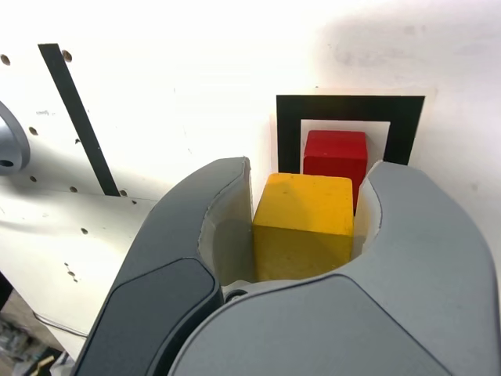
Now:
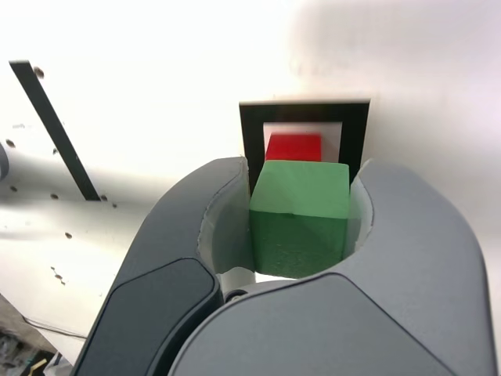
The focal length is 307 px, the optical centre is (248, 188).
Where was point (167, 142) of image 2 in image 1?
[194, 135]
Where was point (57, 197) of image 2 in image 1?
[76, 190]
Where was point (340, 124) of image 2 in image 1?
[387, 123]
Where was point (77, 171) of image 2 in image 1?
[99, 163]
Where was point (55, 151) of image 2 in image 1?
[78, 141]
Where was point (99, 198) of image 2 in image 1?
[119, 193]
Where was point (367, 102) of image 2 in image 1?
[422, 98]
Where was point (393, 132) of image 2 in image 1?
[448, 134]
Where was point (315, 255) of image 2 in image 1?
hidden
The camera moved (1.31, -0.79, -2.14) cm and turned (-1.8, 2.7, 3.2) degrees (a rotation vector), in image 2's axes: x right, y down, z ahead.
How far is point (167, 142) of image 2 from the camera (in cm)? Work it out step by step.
Match in image 1: (194, 135)
Lens distortion: small
Corrected for the turn = (194, 135) rotated by (1.8, -2.7, -3.2) degrees = (175, 128)
Shift in y = 128 - 142 = -14 px
Pixels from centre = 128 - 188 = -60 px
Depth = (focal length × move down - pixels from centre × move ahead) / shift = (307 × (-0.79) - (-60) × (-2.14)) / (-14) = (-242.53 - 128.4) / (-14) = -370.93 / (-14) = 26.5 cm
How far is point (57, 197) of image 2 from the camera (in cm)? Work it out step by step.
Match in image 1: (76, 190)
Lens distortion: small
Corrected for the turn = (76, 190) rotated by (1.8, -2.7, -3.2) degrees = (57, 191)
Shift in y = 191 - 197 = -6 px, too small to triangulate
Depth ≈ 34.6 cm
